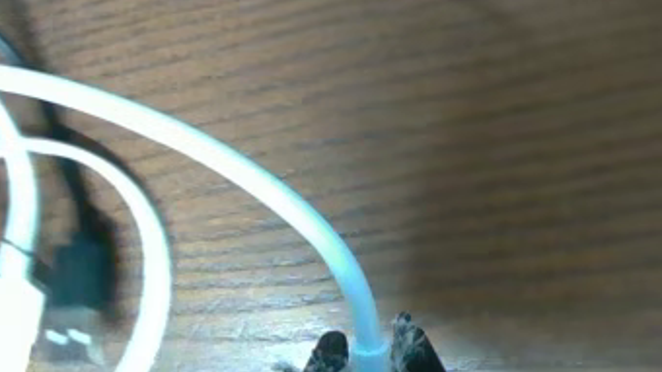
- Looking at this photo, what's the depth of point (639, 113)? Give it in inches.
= 5.2
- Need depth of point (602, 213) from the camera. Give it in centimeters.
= 13.2
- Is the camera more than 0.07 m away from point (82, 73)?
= Yes
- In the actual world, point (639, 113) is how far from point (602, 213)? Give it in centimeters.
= 2.3
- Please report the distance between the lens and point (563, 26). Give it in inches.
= 5.3
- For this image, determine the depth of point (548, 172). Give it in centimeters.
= 13.5
